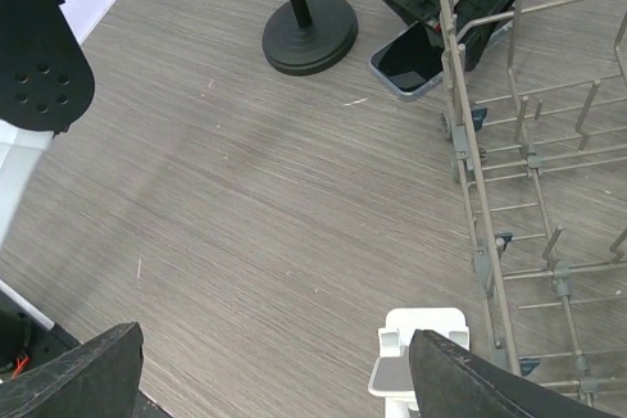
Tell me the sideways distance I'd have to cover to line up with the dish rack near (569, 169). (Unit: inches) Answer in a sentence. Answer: Taken left-right from the claw, the dish rack near (569, 169) is located 10.1in right.
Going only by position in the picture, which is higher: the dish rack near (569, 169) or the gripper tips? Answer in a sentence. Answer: The dish rack near (569, 169) is higher in the picture.
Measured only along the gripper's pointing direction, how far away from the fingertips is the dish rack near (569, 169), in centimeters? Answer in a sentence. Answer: Moving straight along its axis, the tool tip reaches the level of the dish rack near (569, 169) after 28.0cm.
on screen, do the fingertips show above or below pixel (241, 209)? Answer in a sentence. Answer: The fingertips appear below pixel (241, 209) in the photo.
